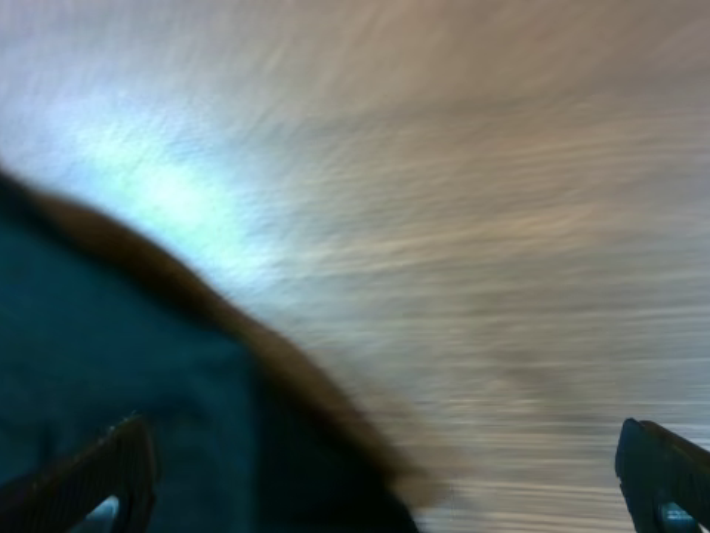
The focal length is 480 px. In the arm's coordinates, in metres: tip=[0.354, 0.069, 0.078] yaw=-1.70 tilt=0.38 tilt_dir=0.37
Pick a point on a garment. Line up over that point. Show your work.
Garment: pixel (65, 354)
Spot straight below the gripper: (444, 331)
Offset right in the picture ≈ -0.178 m
Offset up in the picture ≈ -0.020 m
Picture right, in the arm's axes = (cos(yaw), sin(yaw)) = (cos(-1.70), sin(-1.70)) = (-0.129, -0.992)
Picture up, in the arm's axes = (-sin(yaw), cos(yaw)) = (0.992, -0.129)
Move = offset right * picture right + offset up * picture up = -0.178 * (-0.129, -0.992) + (-0.020) * (0.992, -0.129) = (0.003, 0.179) m
Goal = tip + move = (0.354, 0.069) + (0.003, 0.179) = (0.357, 0.248) m
Distance to move = sqrt(0.003^2 + 0.179^2) = 0.179 m
Lined up already (within 0.02 m)? 0.179 >= 0.02, so no
